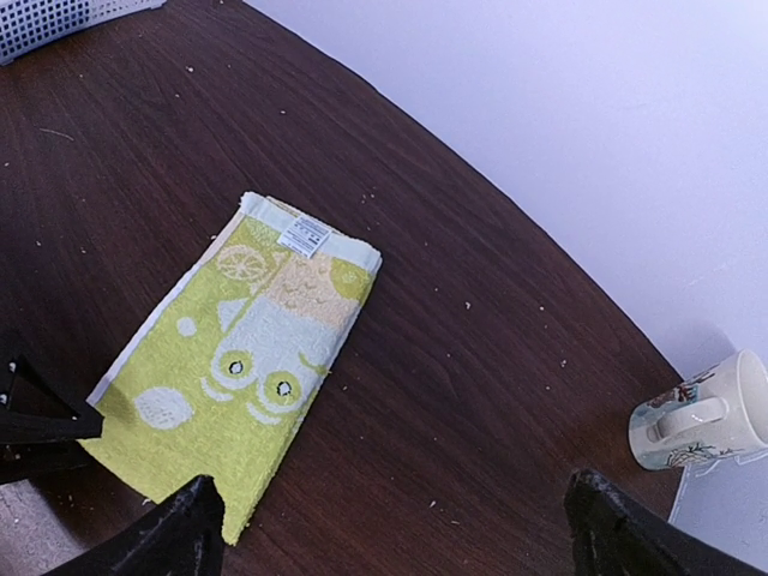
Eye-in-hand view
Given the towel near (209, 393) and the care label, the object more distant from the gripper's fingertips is the care label.
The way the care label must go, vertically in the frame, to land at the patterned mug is down.
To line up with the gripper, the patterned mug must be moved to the left in this image.
